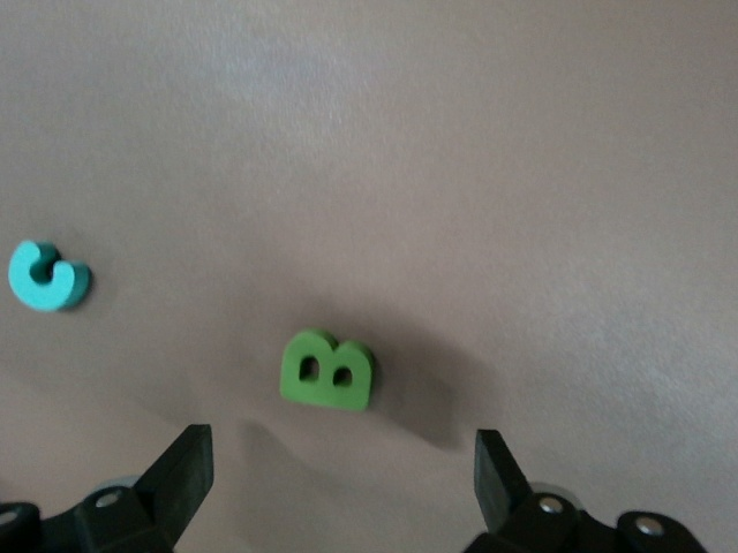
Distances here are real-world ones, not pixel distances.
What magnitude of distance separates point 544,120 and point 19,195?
0.614ft

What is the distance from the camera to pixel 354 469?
0.165 m

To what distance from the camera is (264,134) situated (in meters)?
0.152

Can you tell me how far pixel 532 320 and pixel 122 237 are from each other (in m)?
0.148

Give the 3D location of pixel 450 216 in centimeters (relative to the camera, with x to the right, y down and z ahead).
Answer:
(2.6, -2.2, 15.1)

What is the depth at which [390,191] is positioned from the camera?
0.498 feet

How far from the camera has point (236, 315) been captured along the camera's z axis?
0.161m

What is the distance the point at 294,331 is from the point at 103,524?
0.080 meters

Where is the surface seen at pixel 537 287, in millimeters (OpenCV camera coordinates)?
(56, 2, 152)

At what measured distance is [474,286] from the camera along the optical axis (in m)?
0.154

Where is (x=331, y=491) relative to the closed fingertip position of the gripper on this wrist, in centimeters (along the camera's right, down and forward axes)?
(-0.5, 1.6, 0.2)

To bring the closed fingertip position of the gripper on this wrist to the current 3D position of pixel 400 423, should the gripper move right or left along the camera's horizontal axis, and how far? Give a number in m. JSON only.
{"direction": "right", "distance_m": 0.020}

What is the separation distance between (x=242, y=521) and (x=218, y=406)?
0.047 m

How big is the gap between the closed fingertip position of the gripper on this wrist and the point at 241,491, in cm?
4.4

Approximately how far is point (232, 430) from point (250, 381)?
2.1 cm

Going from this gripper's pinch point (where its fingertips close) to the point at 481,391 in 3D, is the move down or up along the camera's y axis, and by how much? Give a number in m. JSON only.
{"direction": "up", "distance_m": 0.023}

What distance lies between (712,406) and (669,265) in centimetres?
5.2

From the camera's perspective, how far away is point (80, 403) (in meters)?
0.170

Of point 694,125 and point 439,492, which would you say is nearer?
point 694,125

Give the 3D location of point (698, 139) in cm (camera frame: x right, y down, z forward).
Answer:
(10.5, -4.6, 14.2)

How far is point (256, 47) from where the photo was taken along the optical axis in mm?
149

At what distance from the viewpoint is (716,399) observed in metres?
0.152

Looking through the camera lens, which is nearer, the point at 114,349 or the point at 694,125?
the point at 694,125

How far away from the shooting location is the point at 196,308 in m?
0.162
